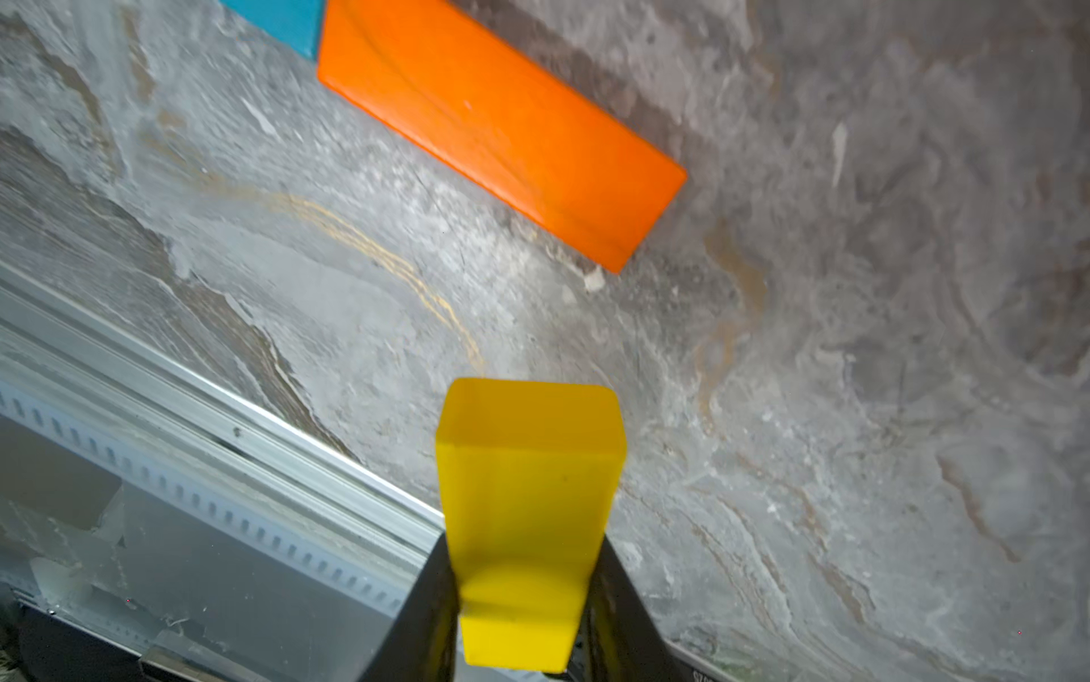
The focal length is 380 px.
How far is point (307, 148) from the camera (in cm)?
11.7
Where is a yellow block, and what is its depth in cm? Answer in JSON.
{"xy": [528, 439], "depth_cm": 6.2}
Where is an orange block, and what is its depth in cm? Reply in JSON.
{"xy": [414, 62], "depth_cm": 8.8}
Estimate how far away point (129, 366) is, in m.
0.188
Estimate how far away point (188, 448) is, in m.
0.213
